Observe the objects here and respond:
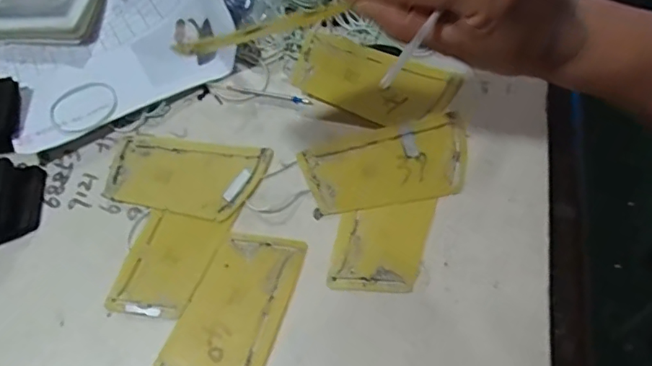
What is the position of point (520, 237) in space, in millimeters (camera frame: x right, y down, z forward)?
(127, 36, 346)

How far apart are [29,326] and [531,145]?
0.363 metres

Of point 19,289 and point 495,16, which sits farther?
point 19,289

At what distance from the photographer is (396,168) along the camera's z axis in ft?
1.242

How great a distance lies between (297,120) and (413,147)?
0.300 ft

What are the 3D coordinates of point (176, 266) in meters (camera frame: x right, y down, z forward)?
(-0.101, 0.057, 0.356)

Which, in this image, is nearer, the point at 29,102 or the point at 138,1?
the point at 29,102

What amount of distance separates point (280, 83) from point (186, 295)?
0.183 metres

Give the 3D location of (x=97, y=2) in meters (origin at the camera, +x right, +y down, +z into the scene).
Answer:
(-0.205, -0.162, 0.473)

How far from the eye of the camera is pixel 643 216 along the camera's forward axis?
1.093 meters

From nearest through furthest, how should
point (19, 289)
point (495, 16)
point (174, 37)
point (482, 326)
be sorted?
point (495, 16)
point (482, 326)
point (19, 289)
point (174, 37)

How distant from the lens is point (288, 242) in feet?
1.178

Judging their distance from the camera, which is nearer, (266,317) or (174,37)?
(266,317)

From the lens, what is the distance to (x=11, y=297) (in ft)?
1.163

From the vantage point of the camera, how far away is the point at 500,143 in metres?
0.379

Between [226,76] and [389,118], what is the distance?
0.459 ft

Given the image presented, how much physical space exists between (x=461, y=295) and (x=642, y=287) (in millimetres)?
946

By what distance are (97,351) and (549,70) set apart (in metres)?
0.322

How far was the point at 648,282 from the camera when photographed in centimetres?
107.6

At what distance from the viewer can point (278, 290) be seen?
0.343 m

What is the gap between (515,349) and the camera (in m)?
0.312

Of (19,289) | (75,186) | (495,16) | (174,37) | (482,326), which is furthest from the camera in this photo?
(174,37)

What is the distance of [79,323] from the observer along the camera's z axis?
0.341 meters
